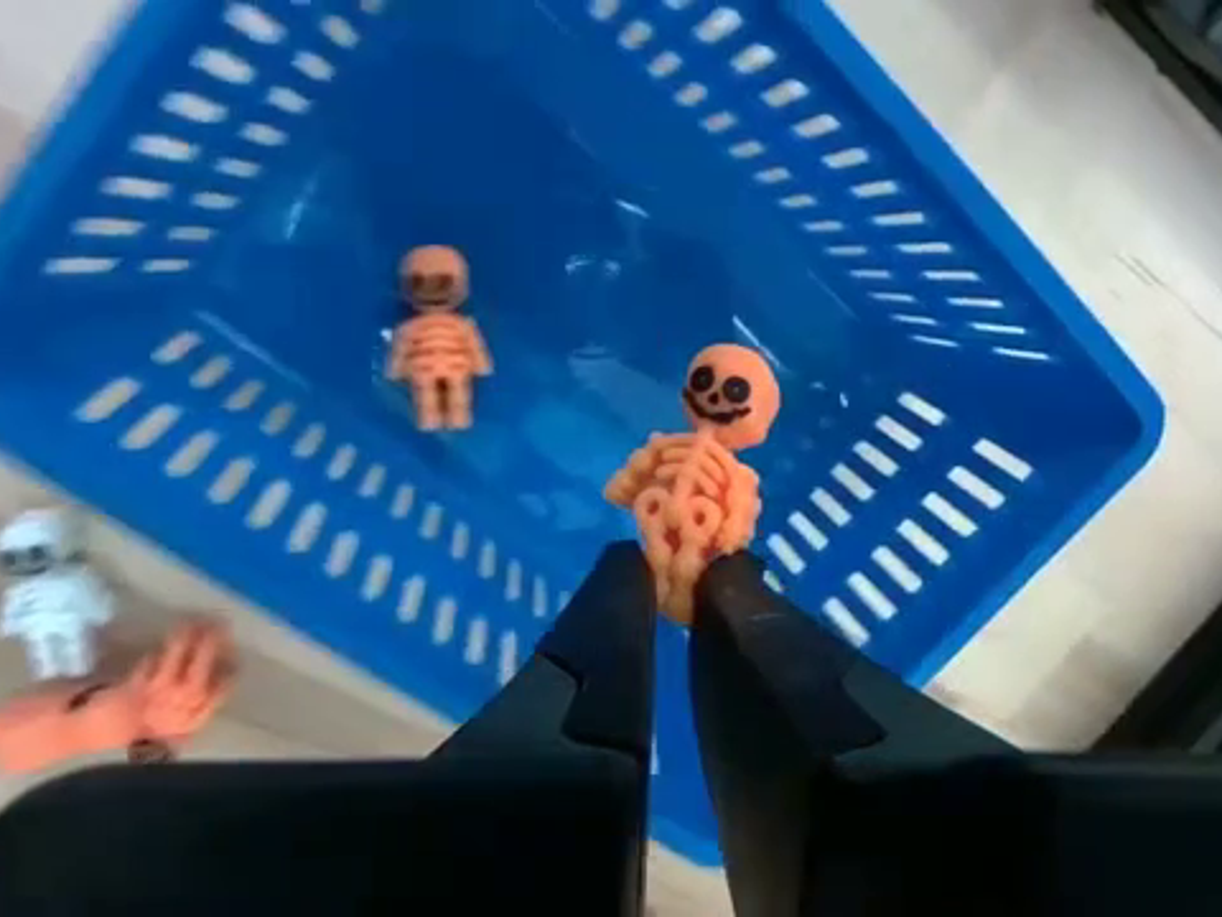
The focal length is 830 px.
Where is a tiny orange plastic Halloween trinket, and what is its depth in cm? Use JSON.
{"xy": [686, 485], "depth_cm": 10.5}
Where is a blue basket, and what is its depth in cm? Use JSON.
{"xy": [693, 187], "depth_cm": 16.6}
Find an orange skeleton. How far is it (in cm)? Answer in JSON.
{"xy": [138, 714], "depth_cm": 17.0}
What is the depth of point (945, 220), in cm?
13.0
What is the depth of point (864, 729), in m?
0.063
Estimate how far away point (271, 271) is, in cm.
15.8
